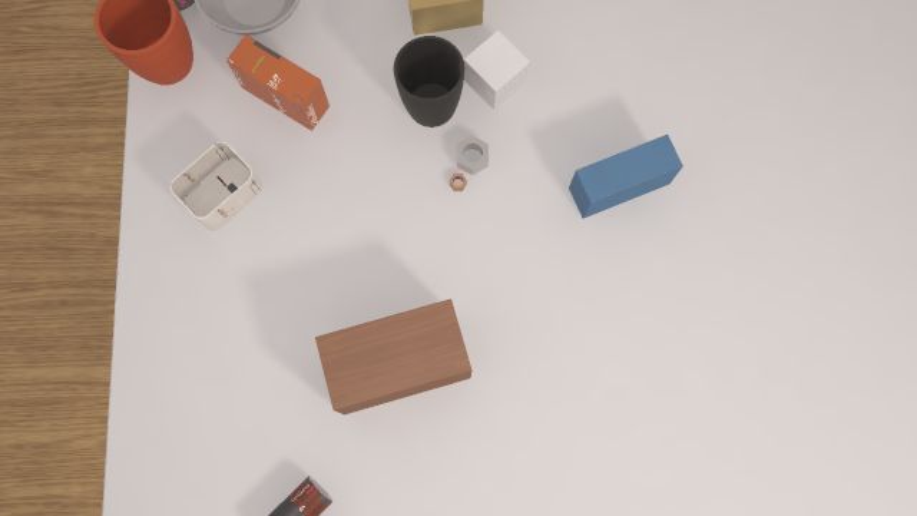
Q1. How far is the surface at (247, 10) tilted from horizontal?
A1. Approximately 0°

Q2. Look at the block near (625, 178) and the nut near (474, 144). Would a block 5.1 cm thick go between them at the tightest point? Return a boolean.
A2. True

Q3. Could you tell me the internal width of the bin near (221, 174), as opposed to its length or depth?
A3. Approximately 4.9 cm

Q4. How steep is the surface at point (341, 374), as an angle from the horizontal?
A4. Approximately 0°

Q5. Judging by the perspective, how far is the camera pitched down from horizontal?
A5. Approximately 77°

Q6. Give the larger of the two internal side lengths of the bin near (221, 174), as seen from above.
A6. Approximately 6.8 cm

